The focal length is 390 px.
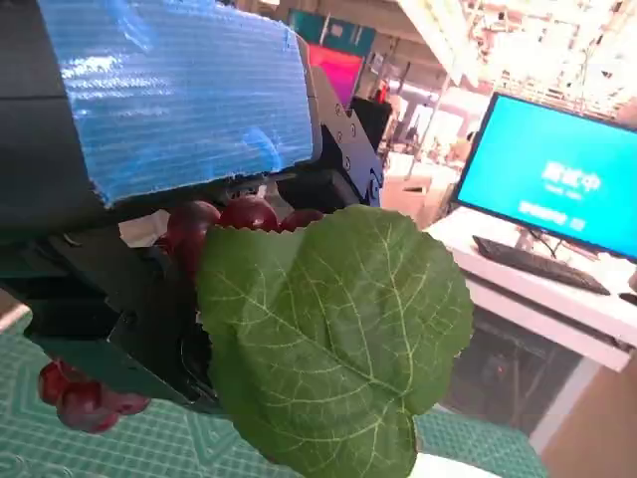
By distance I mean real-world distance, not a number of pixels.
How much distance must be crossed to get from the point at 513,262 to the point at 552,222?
8.02 inches

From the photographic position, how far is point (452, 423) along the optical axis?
0.480 m

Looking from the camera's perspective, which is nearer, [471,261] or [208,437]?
[208,437]

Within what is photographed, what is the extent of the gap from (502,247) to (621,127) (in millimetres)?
481

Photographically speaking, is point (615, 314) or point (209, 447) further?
point (615, 314)

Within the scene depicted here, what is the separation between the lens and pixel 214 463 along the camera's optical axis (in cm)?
32.4

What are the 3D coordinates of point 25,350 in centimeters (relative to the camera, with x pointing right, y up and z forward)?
(-27.4, -10.2, 36.3)

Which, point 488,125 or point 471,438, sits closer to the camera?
point 471,438

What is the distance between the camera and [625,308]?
1.188 m

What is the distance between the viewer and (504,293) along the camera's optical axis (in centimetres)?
120.1

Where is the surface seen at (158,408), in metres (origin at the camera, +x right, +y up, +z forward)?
(-0.144, -0.152, 0.353)

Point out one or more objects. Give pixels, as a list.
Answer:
- leaf [333, 334]

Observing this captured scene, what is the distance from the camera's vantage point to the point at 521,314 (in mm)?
1170

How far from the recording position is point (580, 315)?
1108 millimetres

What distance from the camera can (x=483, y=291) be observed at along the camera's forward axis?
3.944 ft

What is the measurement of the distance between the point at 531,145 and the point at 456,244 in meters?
0.394

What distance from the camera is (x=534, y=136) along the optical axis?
122.2 centimetres

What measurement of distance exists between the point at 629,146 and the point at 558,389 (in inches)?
35.21
